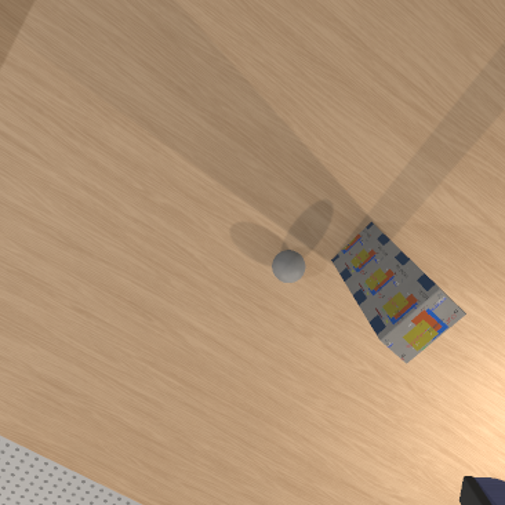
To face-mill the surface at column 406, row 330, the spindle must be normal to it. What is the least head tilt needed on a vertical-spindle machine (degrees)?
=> 1
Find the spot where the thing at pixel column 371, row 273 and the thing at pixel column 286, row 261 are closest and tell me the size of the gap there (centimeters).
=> 4
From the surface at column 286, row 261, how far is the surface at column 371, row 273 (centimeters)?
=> 11
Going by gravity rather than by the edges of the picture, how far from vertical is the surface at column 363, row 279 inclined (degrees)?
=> 0
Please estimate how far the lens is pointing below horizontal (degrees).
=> 69
